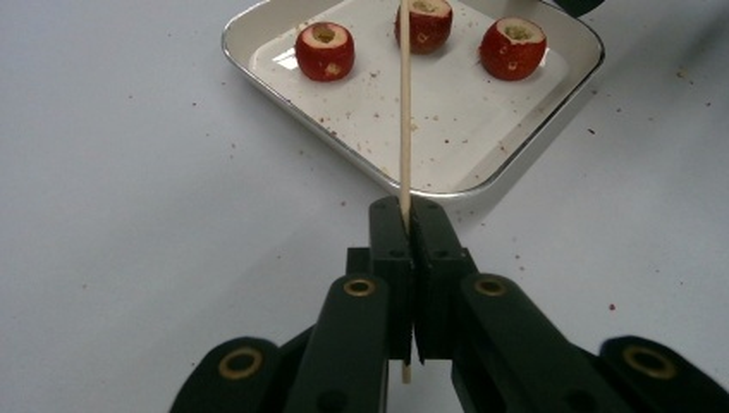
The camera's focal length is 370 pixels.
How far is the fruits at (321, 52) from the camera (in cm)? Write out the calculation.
Actual size ≈ 2.8 cm
Endpoints: (294, 52), (353, 52)
Apparent size = 353 - 294 = 59 px
Depth = focal length * actual size / apparent size = 370 * 2.8 / 59 = 17.6 cm
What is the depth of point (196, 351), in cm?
12.3
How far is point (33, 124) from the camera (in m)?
0.171
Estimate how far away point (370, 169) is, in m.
0.140
